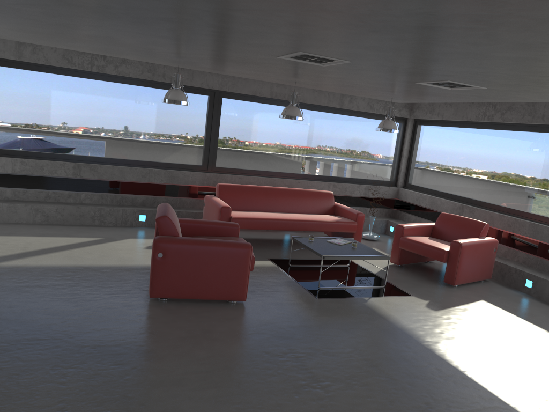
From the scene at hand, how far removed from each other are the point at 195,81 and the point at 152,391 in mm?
6053

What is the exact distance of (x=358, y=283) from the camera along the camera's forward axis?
6.40 m

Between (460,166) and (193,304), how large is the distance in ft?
20.2

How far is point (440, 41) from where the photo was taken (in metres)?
3.31

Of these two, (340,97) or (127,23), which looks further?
(340,97)

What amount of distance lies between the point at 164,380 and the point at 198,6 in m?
2.64

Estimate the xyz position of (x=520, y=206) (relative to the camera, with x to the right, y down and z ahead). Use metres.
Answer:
(3.99, 0.00, 7.72)

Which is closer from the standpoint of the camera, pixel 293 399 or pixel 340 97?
pixel 293 399

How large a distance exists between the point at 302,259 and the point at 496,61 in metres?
4.21

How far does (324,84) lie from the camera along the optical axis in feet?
23.3

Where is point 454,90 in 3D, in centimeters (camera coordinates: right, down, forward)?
(224, -144, 593)

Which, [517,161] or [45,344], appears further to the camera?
[517,161]

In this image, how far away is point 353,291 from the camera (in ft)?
19.9

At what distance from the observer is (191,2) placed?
3058 millimetres

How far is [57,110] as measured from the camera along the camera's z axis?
25.2ft

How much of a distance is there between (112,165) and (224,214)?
232 cm

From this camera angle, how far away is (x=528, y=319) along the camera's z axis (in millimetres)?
5766

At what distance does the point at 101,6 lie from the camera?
3518 mm

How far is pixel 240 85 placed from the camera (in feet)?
28.2

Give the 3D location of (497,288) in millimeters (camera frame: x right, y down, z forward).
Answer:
(3276, 1207, 6976)

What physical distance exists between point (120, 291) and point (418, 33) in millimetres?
3848

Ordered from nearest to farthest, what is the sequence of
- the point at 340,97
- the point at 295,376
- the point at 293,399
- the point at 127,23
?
the point at 293,399 < the point at 295,376 < the point at 127,23 < the point at 340,97

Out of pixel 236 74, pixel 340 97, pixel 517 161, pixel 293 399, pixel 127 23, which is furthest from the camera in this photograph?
pixel 340 97
